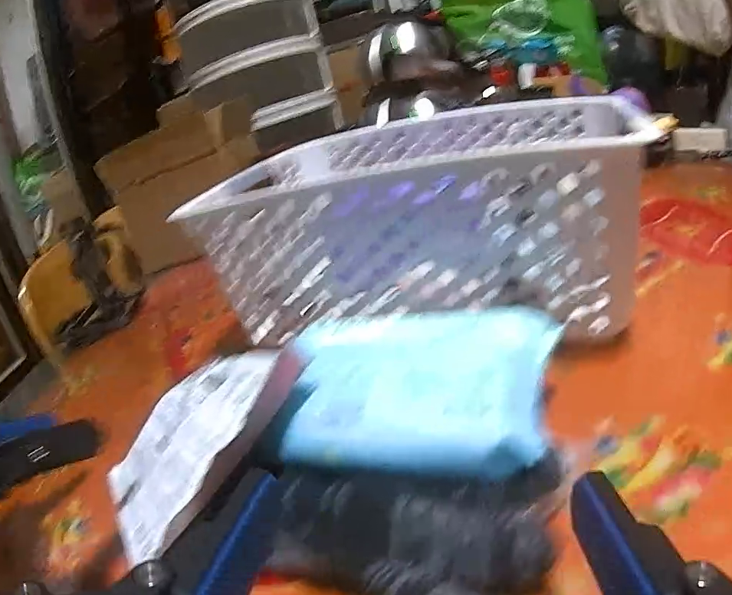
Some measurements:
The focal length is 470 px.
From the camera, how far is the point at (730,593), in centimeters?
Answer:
The camera is 5.0 cm from the point at (730,593).
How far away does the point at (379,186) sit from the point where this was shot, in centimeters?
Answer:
23.0 cm.
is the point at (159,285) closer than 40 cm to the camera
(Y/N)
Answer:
N
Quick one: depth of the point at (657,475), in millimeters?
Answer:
That's 164 mm.
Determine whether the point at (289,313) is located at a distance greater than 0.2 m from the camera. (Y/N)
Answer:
Y
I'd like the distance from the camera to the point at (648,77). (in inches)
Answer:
It's roughly 37.2 in from the lens.
